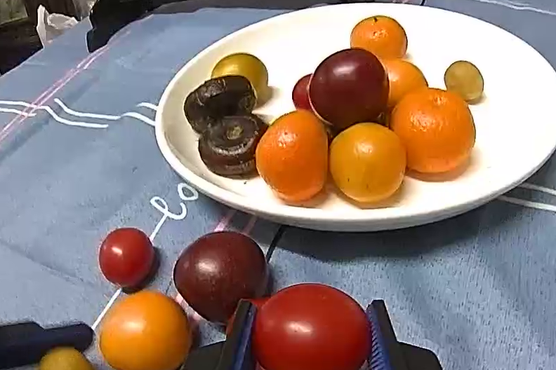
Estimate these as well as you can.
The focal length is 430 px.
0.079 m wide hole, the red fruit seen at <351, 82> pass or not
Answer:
yep
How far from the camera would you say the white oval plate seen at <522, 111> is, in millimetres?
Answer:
240 mm
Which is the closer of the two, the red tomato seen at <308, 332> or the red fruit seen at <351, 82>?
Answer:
the red tomato
